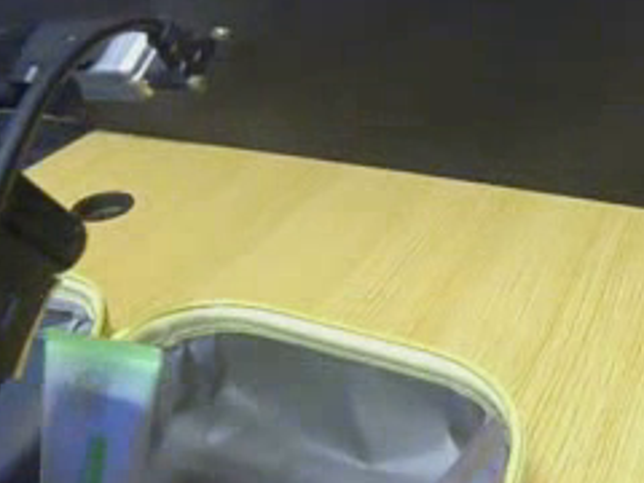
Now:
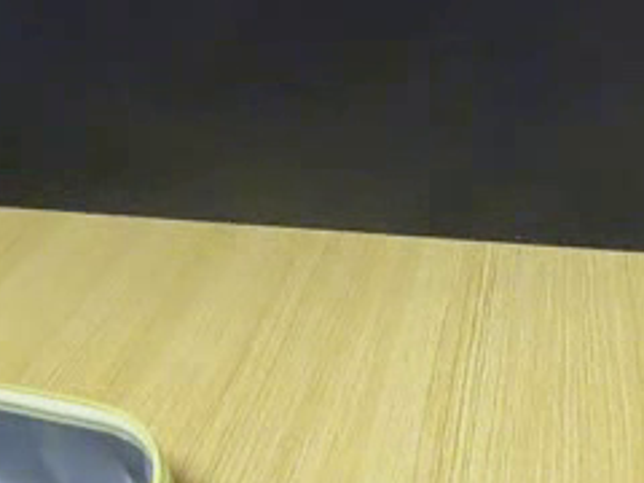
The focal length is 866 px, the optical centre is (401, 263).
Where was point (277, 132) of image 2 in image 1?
[608, 95]
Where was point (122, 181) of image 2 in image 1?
[426, 134]
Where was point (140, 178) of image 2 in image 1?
[448, 133]
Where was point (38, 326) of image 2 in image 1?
[329, 272]
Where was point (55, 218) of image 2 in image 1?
[342, 169]
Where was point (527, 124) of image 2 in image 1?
out of view
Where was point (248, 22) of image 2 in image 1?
out of view
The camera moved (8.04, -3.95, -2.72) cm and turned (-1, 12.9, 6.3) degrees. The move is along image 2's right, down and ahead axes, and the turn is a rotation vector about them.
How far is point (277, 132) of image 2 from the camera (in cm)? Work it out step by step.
In image 1: (608, 95)
Lens distortion: too large to triangulate
Depth by eye ≈ 58.3 cm
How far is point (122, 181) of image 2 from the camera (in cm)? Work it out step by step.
In image 1: (426, 134)
Lens distortion: too large to triangulate
Depth by eye ≈ 63.8 cm
